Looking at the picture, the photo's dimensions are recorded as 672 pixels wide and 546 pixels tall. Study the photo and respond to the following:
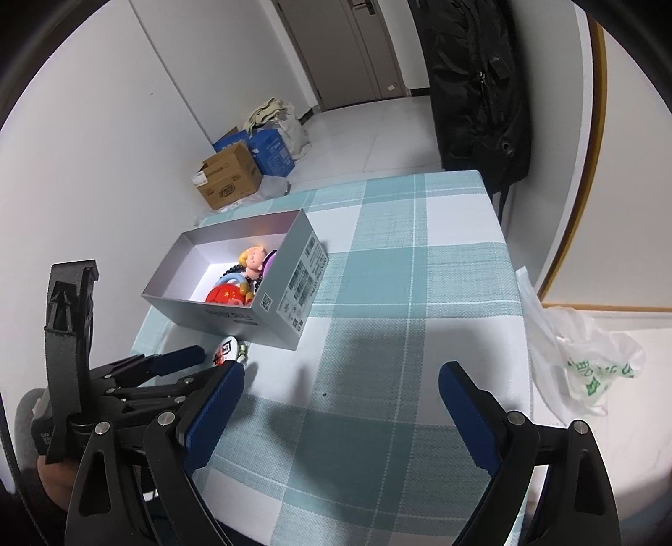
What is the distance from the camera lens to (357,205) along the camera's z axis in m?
0.286

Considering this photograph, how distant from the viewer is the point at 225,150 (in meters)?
1.012

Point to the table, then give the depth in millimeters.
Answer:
(441, 261), 201 millimeters

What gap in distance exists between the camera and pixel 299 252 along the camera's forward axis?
19.8 cm

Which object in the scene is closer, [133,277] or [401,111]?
[133,277]

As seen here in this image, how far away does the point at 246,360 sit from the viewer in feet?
0.674

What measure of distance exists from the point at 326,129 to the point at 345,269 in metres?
1.914

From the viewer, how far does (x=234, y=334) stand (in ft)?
0.689

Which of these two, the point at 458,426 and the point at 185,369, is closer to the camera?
the point at 458,426

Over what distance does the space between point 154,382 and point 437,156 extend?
1290mm

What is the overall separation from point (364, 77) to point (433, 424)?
2556mm

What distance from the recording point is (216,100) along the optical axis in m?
1.059

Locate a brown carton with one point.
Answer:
(229, 180)

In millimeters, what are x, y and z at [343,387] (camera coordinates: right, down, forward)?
(1, 65, 167)

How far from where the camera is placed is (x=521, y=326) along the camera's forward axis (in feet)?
0.479

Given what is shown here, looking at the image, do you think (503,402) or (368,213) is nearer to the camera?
(503,402)

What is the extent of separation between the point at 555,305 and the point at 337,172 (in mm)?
1123

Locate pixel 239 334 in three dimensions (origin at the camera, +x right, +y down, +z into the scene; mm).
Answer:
(-87, 37, 205)

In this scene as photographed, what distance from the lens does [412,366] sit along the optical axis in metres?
0.161
